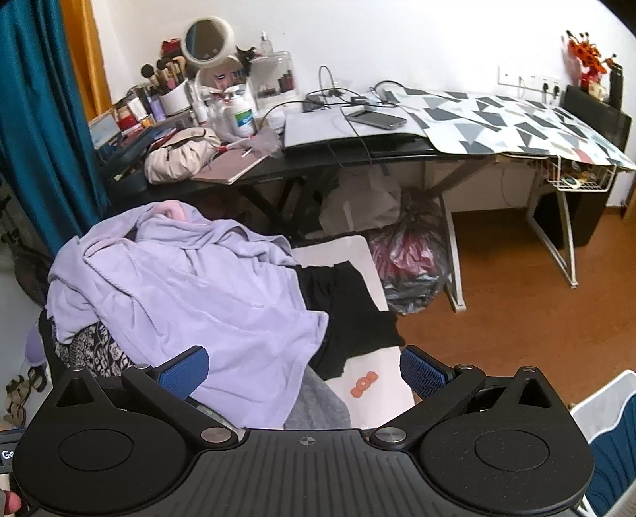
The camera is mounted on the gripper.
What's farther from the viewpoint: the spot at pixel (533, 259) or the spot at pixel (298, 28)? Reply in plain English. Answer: Farther: the spot at pixel (533, 259)
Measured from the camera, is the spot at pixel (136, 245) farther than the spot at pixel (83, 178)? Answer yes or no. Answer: no
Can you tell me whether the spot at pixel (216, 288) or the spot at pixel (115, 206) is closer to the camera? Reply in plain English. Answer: The spot at pixel (216, 288), it seems.
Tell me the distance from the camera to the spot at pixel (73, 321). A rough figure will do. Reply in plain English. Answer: Around 424 millimetres.
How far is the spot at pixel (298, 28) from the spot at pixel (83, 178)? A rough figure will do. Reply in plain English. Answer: roughly 945 millimetres
